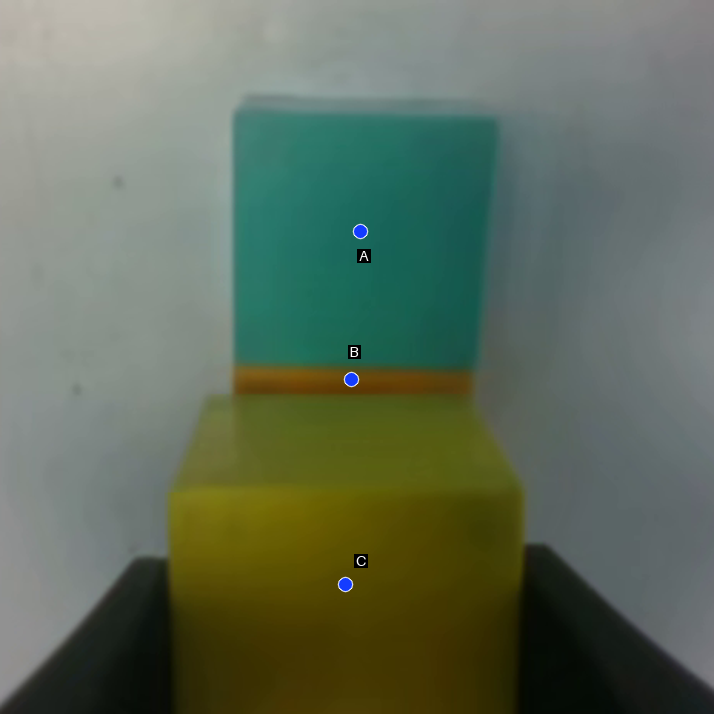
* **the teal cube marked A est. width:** 44 mm.
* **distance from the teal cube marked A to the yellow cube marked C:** 63 mm.
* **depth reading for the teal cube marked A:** 162 mm.
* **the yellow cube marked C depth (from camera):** 129 mm.
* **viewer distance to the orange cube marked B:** 170 mm.
